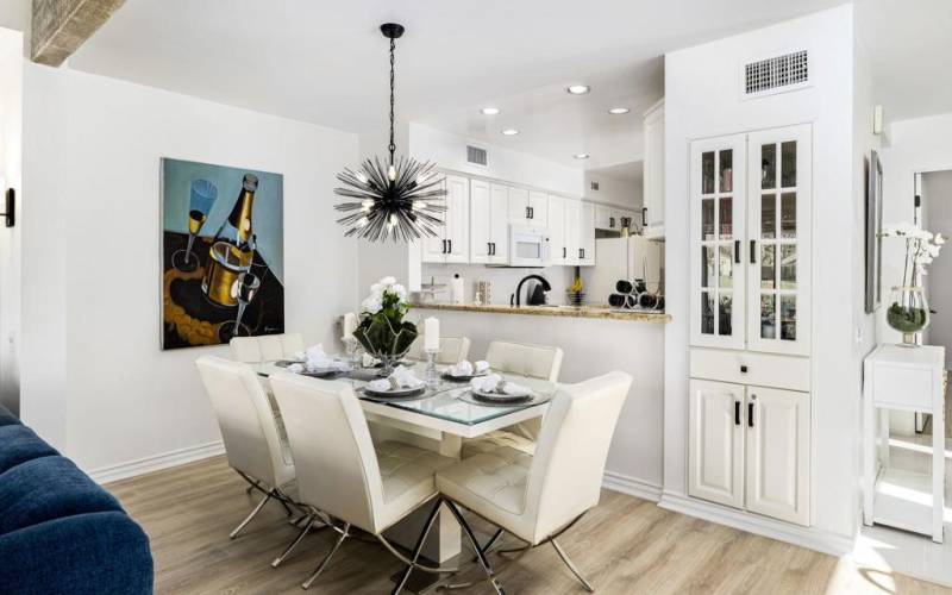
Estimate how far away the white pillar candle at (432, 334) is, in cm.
268.0
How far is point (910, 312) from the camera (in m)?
3.490
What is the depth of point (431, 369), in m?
2.709
